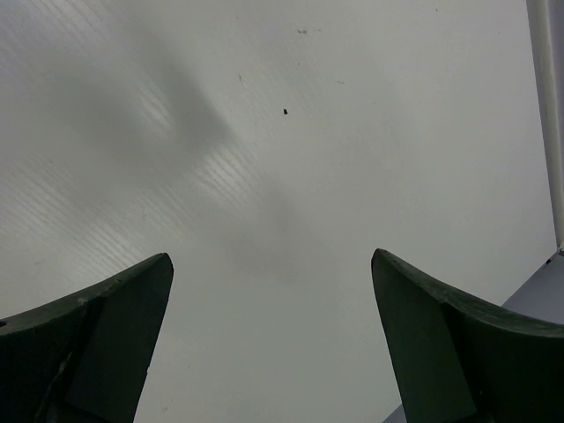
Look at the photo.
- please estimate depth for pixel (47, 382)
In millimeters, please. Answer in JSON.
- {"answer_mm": 71}
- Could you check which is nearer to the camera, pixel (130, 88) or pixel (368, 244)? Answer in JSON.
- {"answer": "pixel (130, 88)"}
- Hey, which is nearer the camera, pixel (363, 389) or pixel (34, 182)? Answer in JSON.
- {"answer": "pixel (34, 182)"}
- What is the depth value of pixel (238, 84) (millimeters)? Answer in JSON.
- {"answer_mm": 218}
